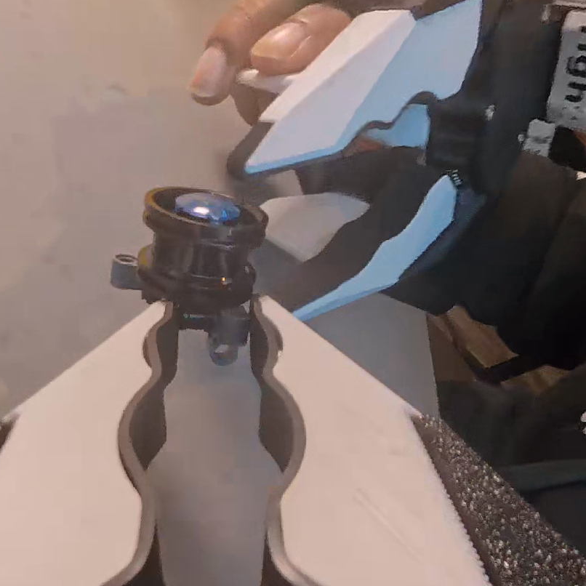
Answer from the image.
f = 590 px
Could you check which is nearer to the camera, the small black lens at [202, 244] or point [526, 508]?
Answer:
point [526, 508]
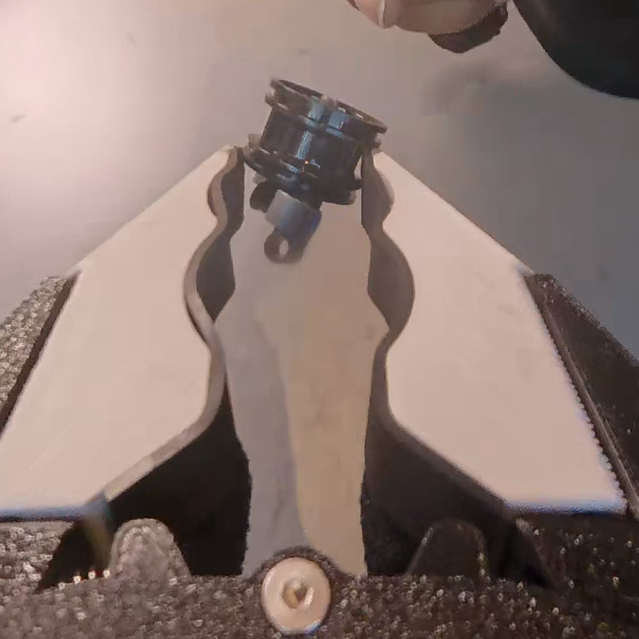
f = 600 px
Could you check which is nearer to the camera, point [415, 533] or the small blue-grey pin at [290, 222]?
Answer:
point [415, 533]
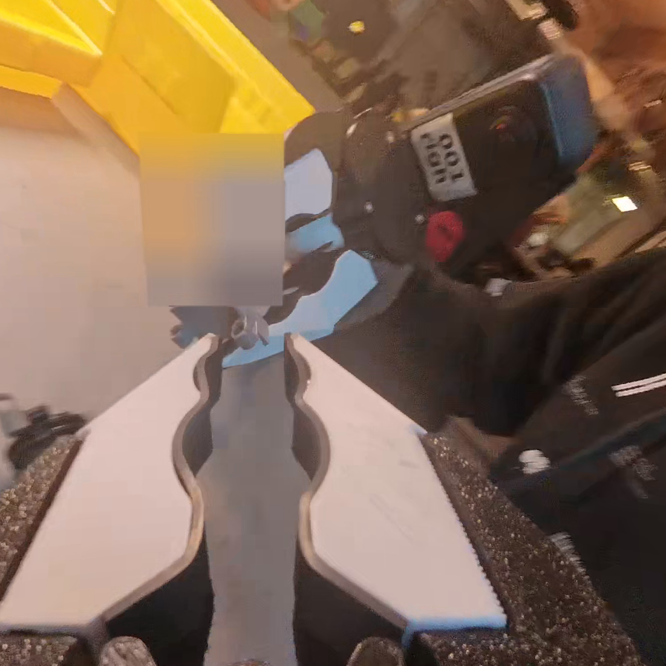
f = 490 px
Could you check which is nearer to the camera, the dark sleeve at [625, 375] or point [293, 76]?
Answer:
dark sleeve at [625, 375]
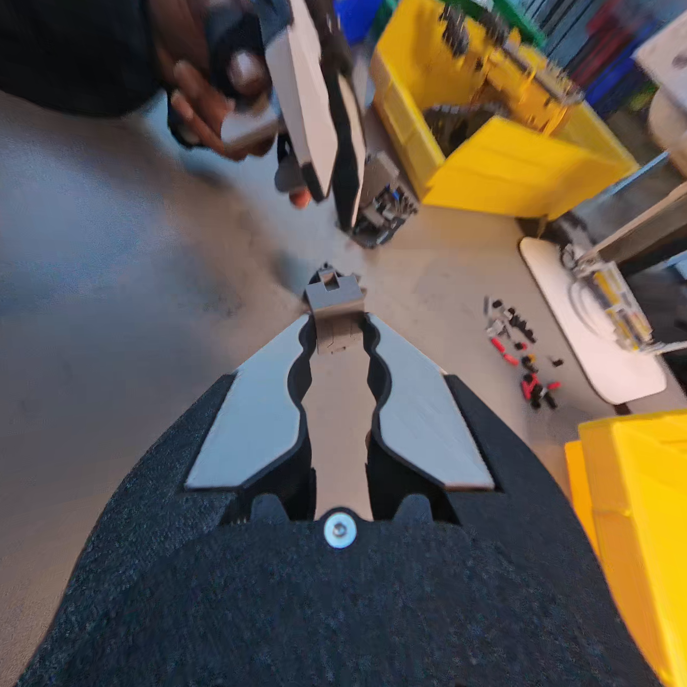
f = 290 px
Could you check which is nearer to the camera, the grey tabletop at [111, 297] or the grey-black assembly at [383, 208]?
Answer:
grey tabletop
